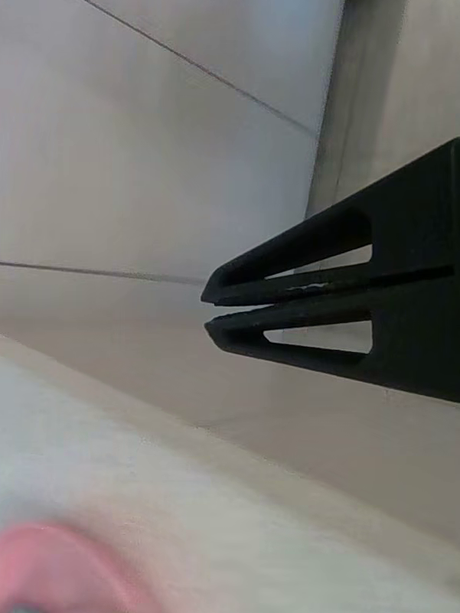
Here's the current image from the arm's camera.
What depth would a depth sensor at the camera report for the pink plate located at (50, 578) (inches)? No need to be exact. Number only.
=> 12
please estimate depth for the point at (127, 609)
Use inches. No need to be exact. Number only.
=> 10
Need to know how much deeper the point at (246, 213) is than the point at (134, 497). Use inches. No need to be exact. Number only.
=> 26
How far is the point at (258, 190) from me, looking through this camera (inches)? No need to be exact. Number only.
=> 37
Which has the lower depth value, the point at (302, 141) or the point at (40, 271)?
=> point at (40, 271)
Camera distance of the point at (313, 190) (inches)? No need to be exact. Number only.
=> 45
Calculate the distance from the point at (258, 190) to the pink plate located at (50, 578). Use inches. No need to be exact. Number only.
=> 30
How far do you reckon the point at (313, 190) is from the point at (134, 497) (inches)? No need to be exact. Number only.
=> 39
